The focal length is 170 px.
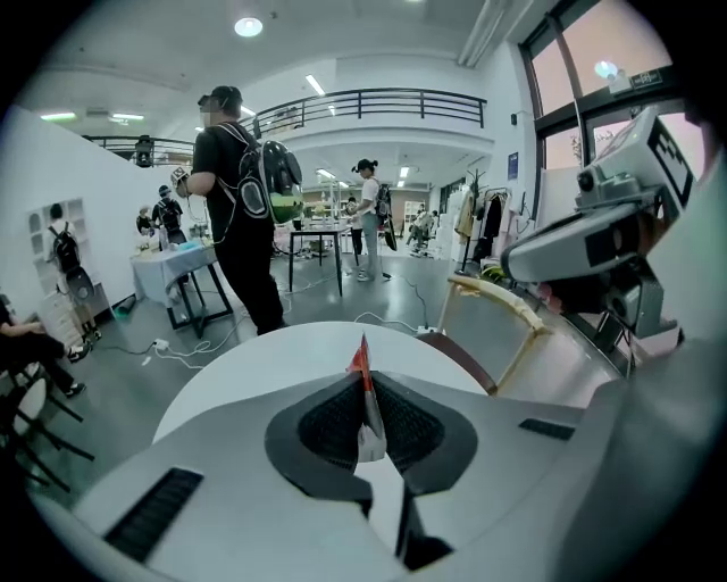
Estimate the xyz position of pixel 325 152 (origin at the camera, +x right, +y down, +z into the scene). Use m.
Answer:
(-0.982, -3.336, 3.702)

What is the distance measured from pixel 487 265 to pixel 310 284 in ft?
10.347

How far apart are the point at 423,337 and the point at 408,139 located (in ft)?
13.085

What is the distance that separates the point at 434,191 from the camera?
541.5 cm

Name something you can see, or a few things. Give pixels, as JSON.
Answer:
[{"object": "backpack", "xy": [245, 192]}, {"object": "trash", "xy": [367, 401]}]

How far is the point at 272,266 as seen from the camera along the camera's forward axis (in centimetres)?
338.3

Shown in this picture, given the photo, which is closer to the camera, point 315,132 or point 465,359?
point 465,359

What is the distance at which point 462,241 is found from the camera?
2.774 m

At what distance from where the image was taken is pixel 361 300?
2.089 metres

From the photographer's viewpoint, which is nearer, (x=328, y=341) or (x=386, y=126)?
(x=328, y=341)

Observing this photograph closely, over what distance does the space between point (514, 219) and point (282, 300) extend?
3.507 metres

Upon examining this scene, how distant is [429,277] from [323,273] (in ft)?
6.232

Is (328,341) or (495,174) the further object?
(495,174)

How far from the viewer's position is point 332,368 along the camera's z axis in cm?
31.5

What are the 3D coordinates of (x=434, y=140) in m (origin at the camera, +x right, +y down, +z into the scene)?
(1.473, -3.019, 2.843)

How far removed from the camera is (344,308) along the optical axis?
188.8 centimetres

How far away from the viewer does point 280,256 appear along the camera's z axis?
165.81 inches

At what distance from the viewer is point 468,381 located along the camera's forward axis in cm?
26.4
